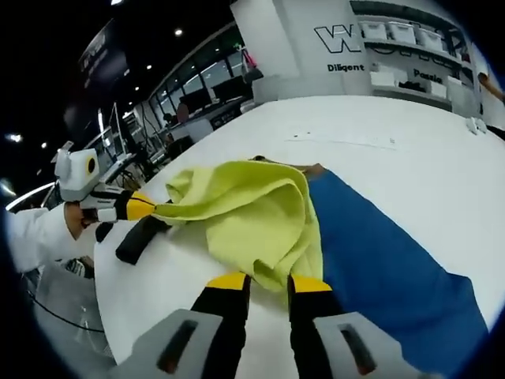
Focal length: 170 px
1. Distance of the blue sheet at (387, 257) from the lens, in cm?
Roughly 11.8 centimeters.
2. Distance of the garment from the lens, in cm?
Roughly 14.8 centimeters.
3. 30 centimeters of clearance, enough for the garment? Reply YES or NO.
YES.
